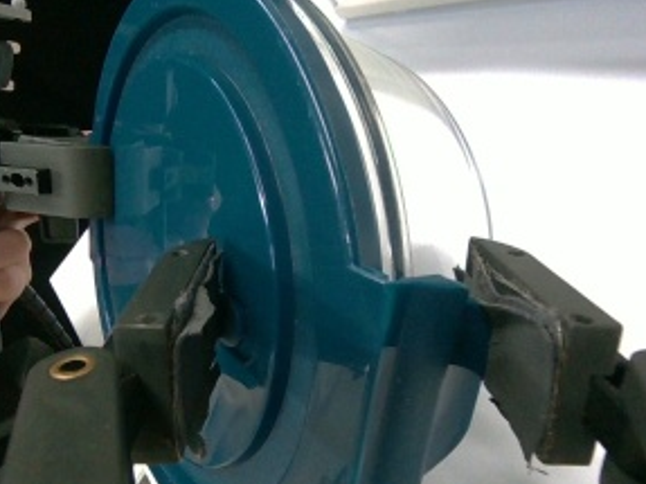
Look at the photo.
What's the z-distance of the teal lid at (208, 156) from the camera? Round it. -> 12 cm
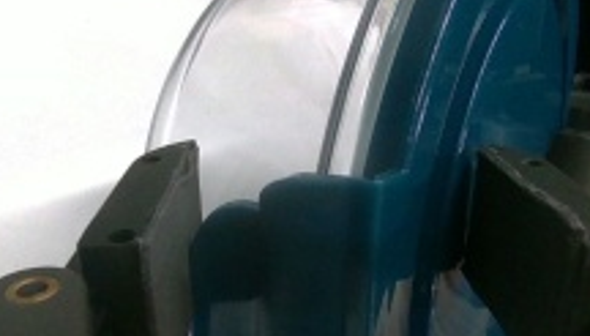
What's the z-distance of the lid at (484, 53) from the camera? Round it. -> 11 cm
